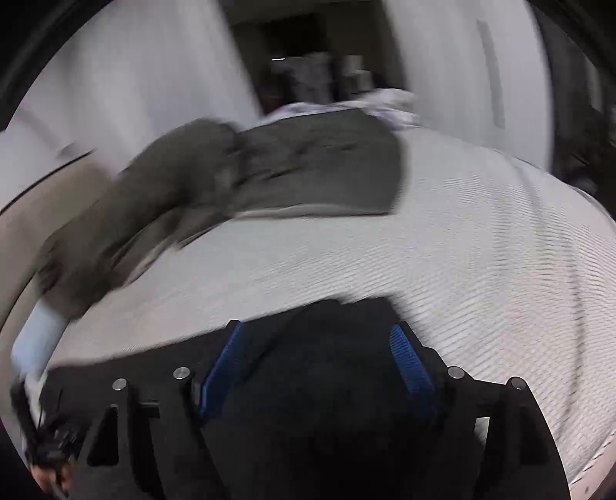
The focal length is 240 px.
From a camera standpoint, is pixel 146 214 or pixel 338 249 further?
pixel 146 214

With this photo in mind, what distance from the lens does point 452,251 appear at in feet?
1.01

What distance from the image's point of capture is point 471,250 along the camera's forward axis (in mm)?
297

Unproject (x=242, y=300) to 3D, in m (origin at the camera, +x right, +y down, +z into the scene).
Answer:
(-0.127, 0.058, 0.382)

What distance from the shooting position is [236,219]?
0.66 m

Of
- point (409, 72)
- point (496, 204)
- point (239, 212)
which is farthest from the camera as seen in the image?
point (409, 72)

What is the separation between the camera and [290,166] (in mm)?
706

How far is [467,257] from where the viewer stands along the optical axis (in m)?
0.29

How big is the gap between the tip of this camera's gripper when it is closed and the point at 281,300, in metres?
0.23

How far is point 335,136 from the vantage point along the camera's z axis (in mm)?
783

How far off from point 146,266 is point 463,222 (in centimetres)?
85.3

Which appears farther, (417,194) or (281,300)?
(417,194)

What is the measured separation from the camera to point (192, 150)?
67.3 centimetres

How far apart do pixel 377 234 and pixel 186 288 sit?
1.336ft

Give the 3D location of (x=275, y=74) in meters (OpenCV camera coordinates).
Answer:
(-0.598, -2.629, 2.462)

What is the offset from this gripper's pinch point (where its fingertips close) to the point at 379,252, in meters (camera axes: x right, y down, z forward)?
(0.092, -0.058, 0.234)

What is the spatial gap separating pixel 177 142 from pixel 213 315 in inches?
27.17

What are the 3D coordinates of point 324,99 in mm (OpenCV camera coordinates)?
(86, -2388, 2831)

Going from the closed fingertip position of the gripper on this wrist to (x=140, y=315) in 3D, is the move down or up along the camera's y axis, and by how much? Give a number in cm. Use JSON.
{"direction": "down", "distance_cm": 8.2}

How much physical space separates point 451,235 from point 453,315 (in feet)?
0.51

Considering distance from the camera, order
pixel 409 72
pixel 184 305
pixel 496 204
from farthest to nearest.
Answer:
pixel 409 72 > pixel 184 305 > pixel 496 204

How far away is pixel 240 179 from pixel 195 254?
11.15 inches

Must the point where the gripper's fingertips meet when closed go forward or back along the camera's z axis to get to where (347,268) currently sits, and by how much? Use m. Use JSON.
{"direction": "forward", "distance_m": 0.230}

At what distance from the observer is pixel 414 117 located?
0.99m

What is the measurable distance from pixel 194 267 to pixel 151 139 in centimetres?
158.3

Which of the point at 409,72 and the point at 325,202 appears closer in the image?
the point at 325,202

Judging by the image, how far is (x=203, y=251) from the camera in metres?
0.57
